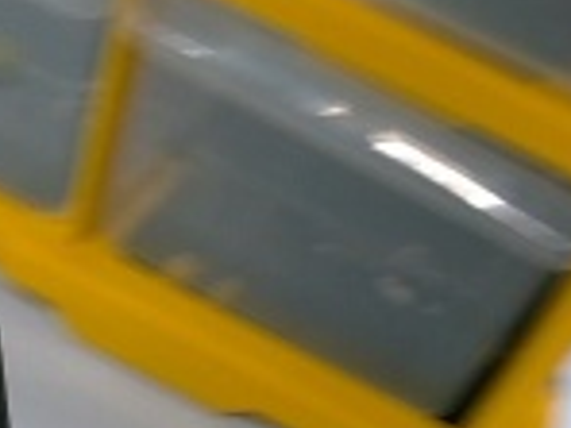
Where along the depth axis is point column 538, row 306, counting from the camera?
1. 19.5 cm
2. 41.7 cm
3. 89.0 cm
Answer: 1. 19.5 cm
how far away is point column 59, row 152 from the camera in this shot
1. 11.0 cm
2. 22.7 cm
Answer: 2. 22.7 cm
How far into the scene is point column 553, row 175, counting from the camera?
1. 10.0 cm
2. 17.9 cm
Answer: 2. 17.9 cm
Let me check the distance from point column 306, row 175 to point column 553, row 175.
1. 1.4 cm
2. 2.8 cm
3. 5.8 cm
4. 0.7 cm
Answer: 3. 5.8 cm
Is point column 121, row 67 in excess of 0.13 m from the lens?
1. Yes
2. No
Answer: 1. Yes
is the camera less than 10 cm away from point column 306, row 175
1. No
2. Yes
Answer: 1. No
